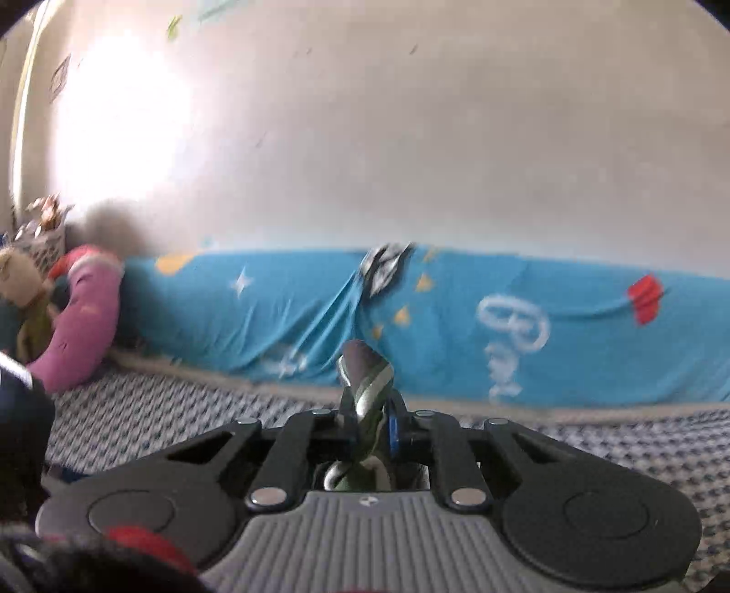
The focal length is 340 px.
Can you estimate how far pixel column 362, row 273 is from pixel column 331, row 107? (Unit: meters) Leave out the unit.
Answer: 0.263
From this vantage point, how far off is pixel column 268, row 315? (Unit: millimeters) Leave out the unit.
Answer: 453
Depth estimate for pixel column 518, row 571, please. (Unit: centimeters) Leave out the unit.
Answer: 3.6
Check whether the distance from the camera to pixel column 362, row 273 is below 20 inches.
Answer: yes
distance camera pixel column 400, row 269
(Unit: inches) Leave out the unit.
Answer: 16.0
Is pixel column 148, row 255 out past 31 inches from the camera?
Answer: no
